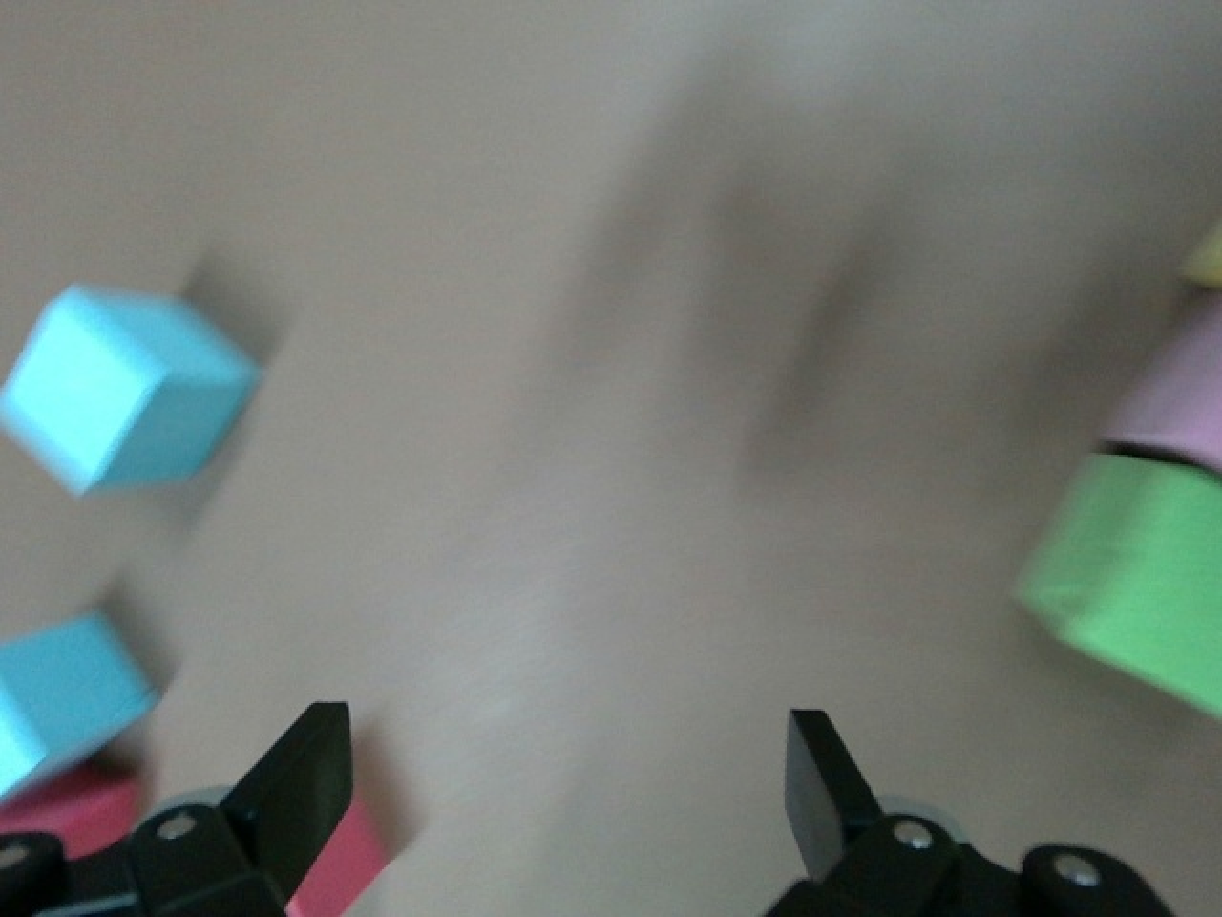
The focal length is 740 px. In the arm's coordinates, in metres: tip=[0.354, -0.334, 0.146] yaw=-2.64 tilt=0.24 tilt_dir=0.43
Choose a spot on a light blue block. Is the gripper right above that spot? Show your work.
Light blue block: pixel (125, 392)
Spot straight below the gripper: (679, 587)
Gap right in the image ≈ -0.217 m
Gap up in the image ≈ 0.086 m
Image right, in the arm's axes = (cos(yaw), sin(yaw)) = (cos(-2.64), sin(-2.64)) = (-0.877, -0.481)
Image up, in the arm's axes = (-sin(yaw), cos(yaw)) = (0.481, -0.877)
Move = gap right × image right + gap up × image up = -0.217 × (-0.877, -0.481) + 0.086 × (0.481, -0.877) = (0.232, 0.029) m
Goal = tip + move = (0.354, -0.334) + (0.232, 0.029) = (0.586, -0.305) m
Distance to move = √(0.232² + 0.029²) = 0.234 m
Lined up (within 0.02 m)? 0.234 ≥ 0.02, so no
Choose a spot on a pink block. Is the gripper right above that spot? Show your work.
Pink block: pixel (86, 807)
Spot straight below the gripper: (679, 587)
Gap right in the image ≈ -0.299 m
Gap up in the image ≈ -0.119 m
Image right, in the arm's axes = (cos(yaw), sin(yaw)) = (cos(-2.64), sin(-2.64)) = (-0.877, -0.481)
Image up, in the arm's axes = (-sin(yaw), cos(yaw)) = (0.481, -0.877)
Move = gap right × image right + gap up × image up = -0.299 × (-0.877, -0.481) + (-0.119) × (0.481, -0.877) = (0.205, 0.248) m
Goal = tip + move = (0.354, -0.334) + (0.205, 0.248) = (0.559, -0.086) m
Distance to move = √(0.205² + 0.248²) = 0.322 m
Lined up (within 0.02 m)? 0.322 ≥ 0.02, so no
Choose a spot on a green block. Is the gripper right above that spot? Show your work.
Green block: pixel (1121, 581)
Spot straight below the gripper: (679, 587)
Gap right in the image ≈ 0.144 m
Gap up in the image ≈ 0.021 m
Image right, in the arm's axes = (cos(yaw), sin(yaw)) = (cos(-2.64), sin(-2.64)) = (-0.877, -0.481)
Image up, in the arm's axes = (-sin(yaw), cos(yaw)) = (0.481, -0.877)
Move = gap right × image right + gap up × image up = 0.144 × (-0.877, -0.481) + 0.021 × (0.481, -0.877) = (-0.116, -0.088) m
Goal = tip + move = (0.354, -0.334) + (-0.116, -0.088) = (0.238, -0.422) m
Distance to move = √((-0.116)² + (-0.088)²) = 0.146 m
Lined up (within 0.02 m)? 0.146 ≥ 0.02, so no
